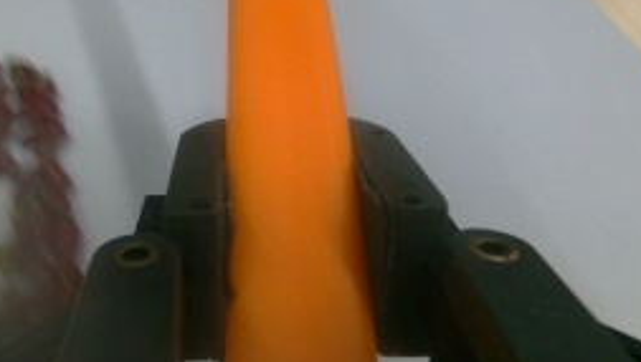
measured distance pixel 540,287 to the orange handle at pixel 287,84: 0.047 metres
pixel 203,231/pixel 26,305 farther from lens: pixel 26,305
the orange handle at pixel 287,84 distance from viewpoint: 0.090 metres
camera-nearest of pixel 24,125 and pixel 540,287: pixel 540,287
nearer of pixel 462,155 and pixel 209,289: pixel 209,289
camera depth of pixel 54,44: 0.202 metres
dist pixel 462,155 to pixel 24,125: 0.171 metres
